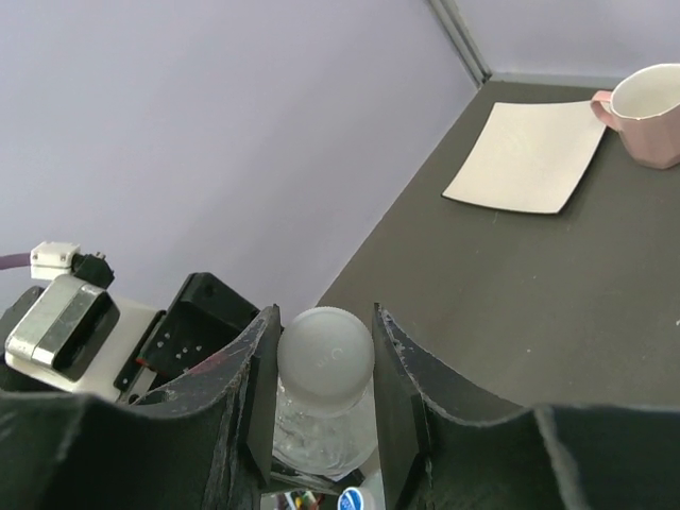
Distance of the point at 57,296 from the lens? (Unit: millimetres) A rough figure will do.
196 mm
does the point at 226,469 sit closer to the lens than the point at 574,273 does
yes
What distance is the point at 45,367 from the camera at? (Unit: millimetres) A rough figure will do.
188 mm
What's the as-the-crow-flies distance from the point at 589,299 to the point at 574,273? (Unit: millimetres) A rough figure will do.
41 mm
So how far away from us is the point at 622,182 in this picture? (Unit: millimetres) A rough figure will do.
565 mm
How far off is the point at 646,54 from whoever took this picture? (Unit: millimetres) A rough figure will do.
608 mm
